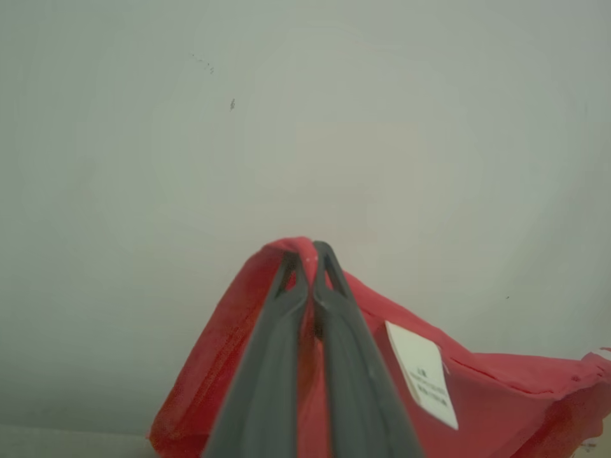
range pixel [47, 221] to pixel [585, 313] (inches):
38
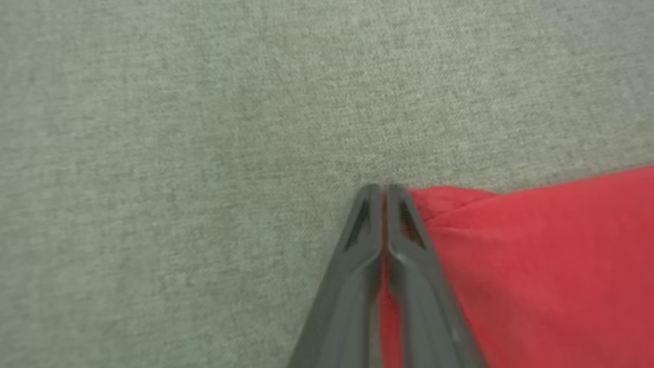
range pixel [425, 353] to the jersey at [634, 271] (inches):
3
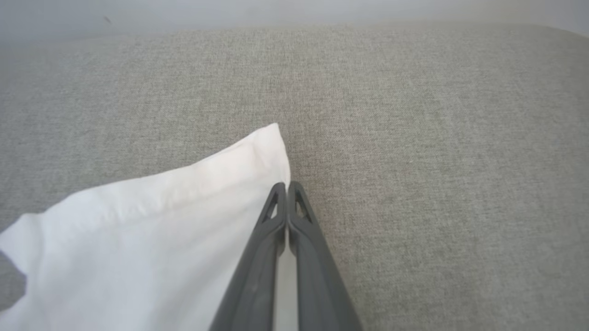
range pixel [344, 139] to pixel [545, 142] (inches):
5
